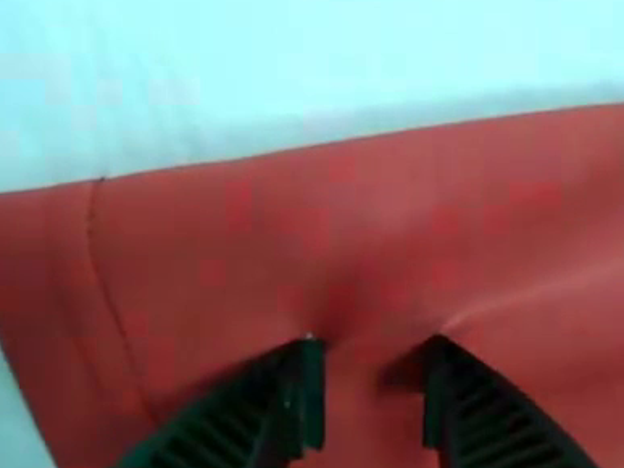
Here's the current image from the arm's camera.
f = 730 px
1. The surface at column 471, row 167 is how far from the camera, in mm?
roughly 127 mm
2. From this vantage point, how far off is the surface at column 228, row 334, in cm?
roughly 13.3 cm
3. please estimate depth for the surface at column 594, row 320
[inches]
roughly 5.3 in
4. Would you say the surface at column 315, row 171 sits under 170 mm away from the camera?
yep
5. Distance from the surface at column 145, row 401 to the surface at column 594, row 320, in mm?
roughly 85 mm
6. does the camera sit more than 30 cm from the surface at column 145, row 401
nope
